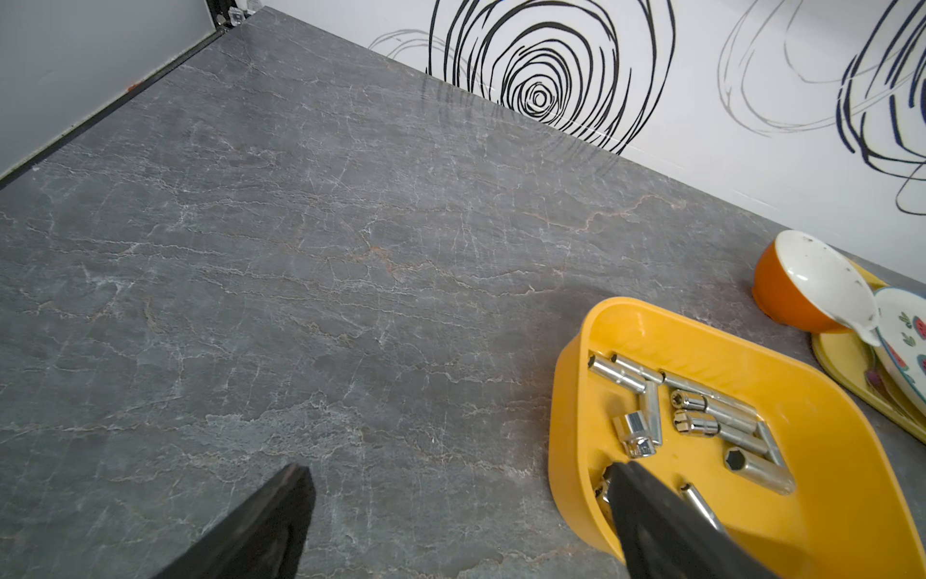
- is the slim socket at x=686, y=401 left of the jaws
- no
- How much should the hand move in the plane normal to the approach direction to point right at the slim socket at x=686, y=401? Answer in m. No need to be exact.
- right by 0.20 m, down by 0.12 m
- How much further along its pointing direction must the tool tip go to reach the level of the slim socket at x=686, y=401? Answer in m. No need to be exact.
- around 0.15 m
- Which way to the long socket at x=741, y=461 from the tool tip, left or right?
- right
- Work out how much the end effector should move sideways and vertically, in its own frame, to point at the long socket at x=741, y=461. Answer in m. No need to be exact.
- right by 0.23 m, down by 0.14 m
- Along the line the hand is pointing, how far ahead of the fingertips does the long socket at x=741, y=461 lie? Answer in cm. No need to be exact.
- around 11 cm
